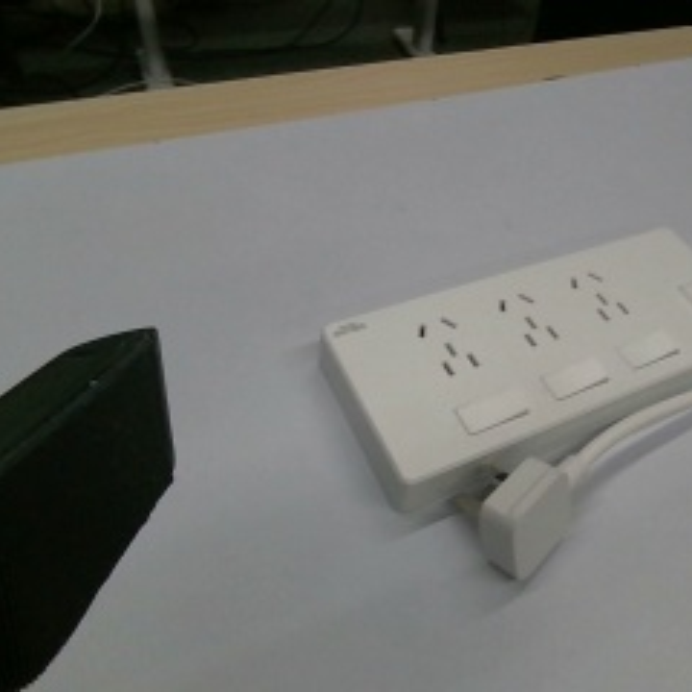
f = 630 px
Which of the plug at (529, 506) or the switch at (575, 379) leaves more empty space between itself and the top of the image?
The plug
With scissors working up from the picture's bottom, which of the plug or the switch do they reach first?
The plug
